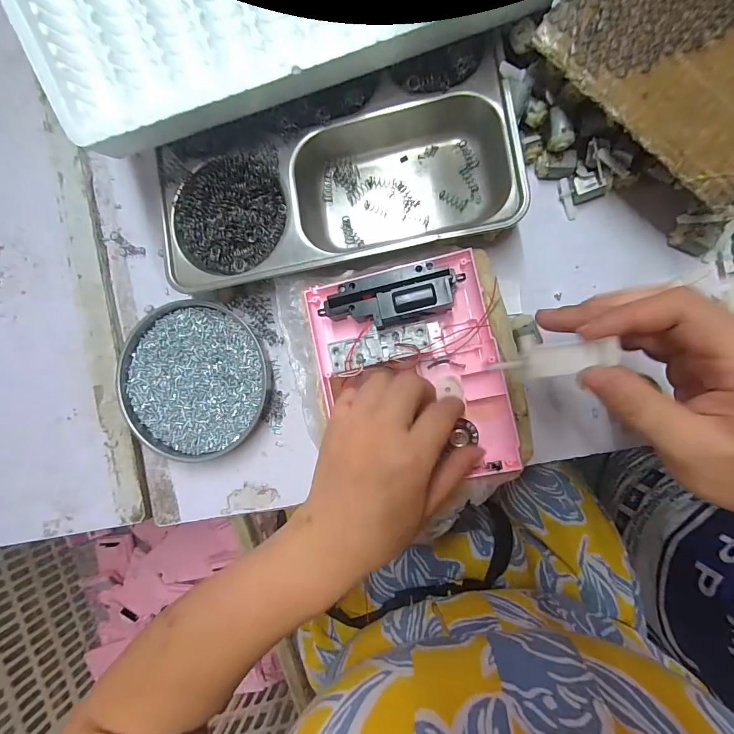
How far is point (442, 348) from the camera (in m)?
0.259
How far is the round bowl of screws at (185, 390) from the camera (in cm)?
32.8
